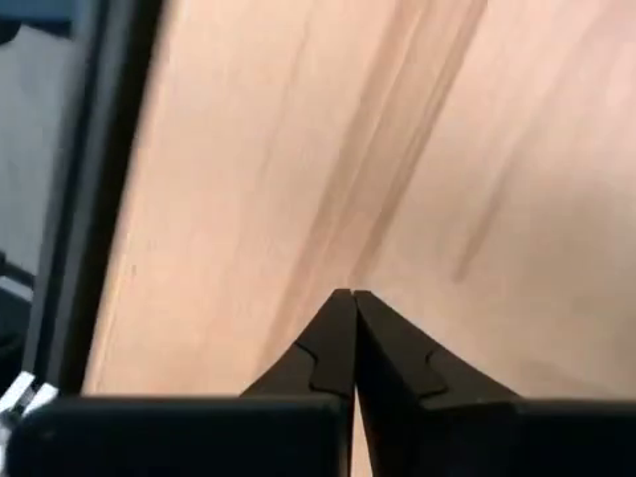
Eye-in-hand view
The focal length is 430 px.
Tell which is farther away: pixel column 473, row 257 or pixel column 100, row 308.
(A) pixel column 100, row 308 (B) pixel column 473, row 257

A

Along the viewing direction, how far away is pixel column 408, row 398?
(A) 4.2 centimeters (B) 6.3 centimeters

B

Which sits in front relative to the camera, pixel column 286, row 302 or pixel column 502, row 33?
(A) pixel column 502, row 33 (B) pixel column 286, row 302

A

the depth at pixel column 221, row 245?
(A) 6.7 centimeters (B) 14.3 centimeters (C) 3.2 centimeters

B

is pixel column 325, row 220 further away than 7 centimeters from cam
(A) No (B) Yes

B

